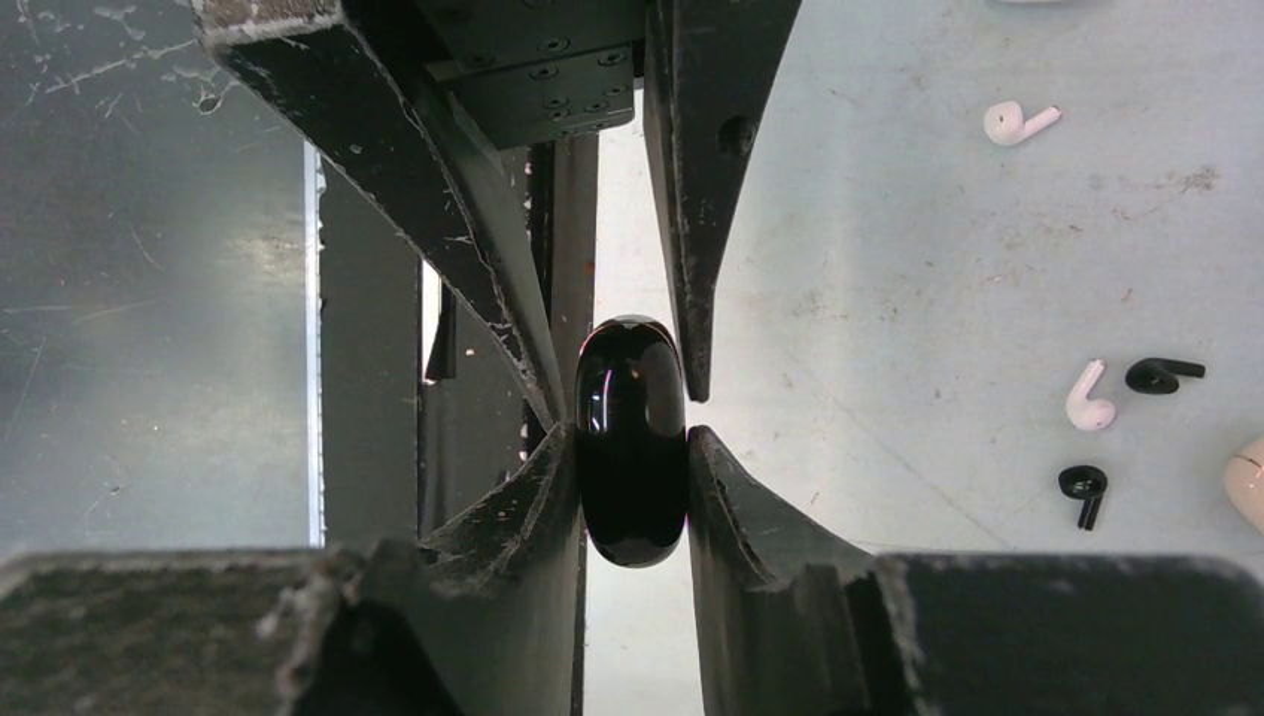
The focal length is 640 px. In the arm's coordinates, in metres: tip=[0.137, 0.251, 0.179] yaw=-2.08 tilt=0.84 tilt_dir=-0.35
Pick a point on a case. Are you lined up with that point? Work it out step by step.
Case: at (632, 449)
Where the gripper would land, going straight down: (634, 435)
Error right in the image: about 0.003 m
Error up in the image: about 0.002 m
Image right, in the arm's axes = (cos(yaw), sin(yaw)) = (cos(-2.08), sin(-2.08)) = (-0.487, -0.873)
Image up, in the arm's axes = (-sin(yaw), cos(yaw)) = (0.873, -0.487)
Move = error right * image right + error up * image up = 0.003 * (-0.487, -0.873) + 0.002 * (0.873, -0.487) = (0.000, -0.004) m
Target = tip + move = (0.137, 0.251) + (0.000, -0.004) = (0.137, 0.247) m
Distance to move = sqrt(0.000^2 + (-0.004)^2) = 0.004 m
Lined up (within 0.02 m)? 0.004 < 0.02, so yes
